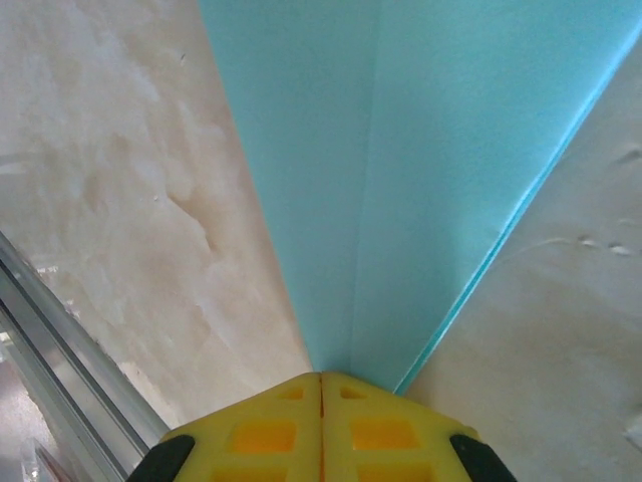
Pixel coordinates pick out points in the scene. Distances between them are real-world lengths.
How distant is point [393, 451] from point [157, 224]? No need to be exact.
0.10m
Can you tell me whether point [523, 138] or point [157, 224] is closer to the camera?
point [523, 138]
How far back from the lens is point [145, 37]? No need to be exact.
0.11m
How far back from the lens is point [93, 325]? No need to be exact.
0.17m
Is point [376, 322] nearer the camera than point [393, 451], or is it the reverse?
point [393, 451]
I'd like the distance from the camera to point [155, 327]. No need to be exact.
0.14m
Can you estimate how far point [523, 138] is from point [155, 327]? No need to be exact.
0.12m
